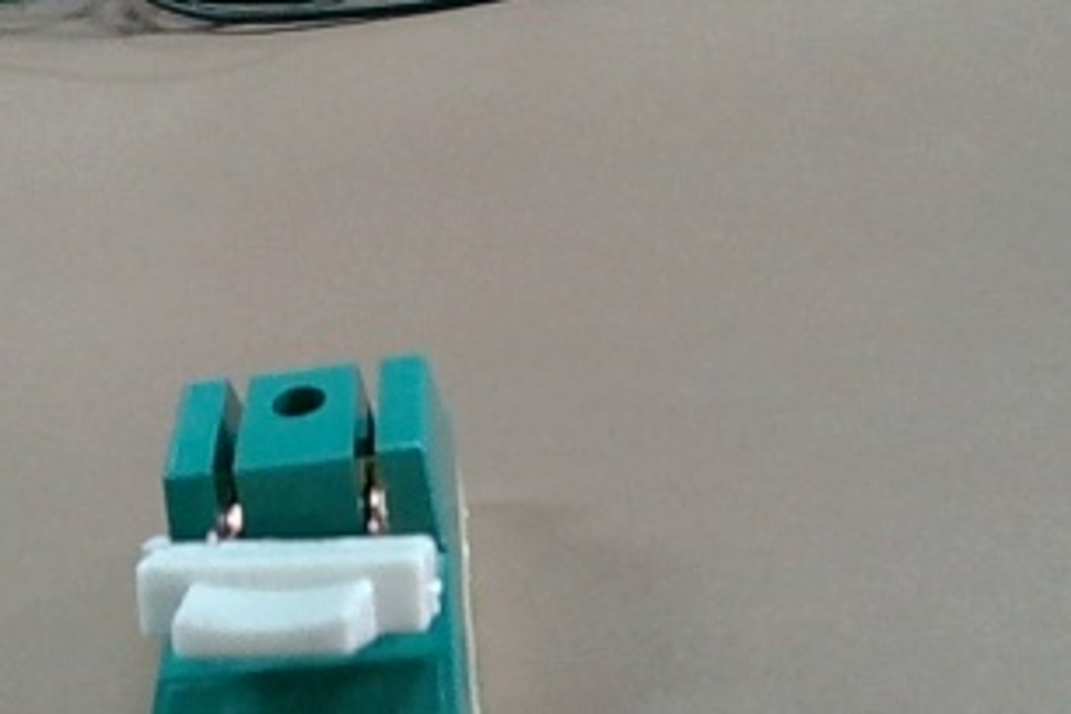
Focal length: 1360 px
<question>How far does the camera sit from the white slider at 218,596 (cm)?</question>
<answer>Roughly 17.1 centimetres from the viewpoint.</answer>
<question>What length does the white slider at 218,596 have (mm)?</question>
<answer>38 millimetres.</answer>
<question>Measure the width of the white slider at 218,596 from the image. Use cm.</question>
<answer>Just about 1.5 centimetres.</answer>
